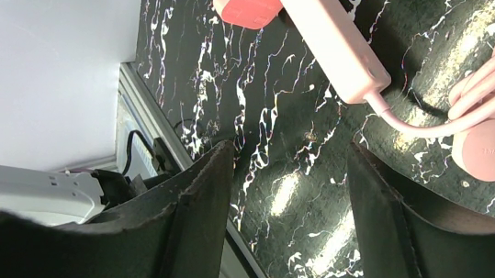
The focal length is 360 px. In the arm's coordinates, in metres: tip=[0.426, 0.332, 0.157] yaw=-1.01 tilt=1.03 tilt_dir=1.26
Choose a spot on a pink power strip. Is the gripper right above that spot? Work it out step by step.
Pink power strip: at (346, 57)
Going straight down, the gripper lands at: (446, 107)
Gap right in the picture: about -0.053 m
Gap up in the picture: about 0.034 m
Picture right, in the arm's axes = (cos(yaw), sin(yaw)) = (cos(-1.01), sin(-1.01)) = (0.532, -0.847)
Picture up, in the arm's axes = (-sin(yaw), cos(yaw)) = (0.847, 0.532)
Move = gap right * picture right + gap up * picture up = -0.053 * (0.532, -0.847) + 0.034 * (0.847, 0.532) = (0.001, 0.063) m
Goal = tip + move = (0.426, 0.332) + (0.001, 0.063) = (0.427, 0.395) m
Distance to move = sqrt(0.001^2 + 0.063^2) = 0.063 m
Lined up (within 0.02 m)? 0.063 >= 0.02, so no
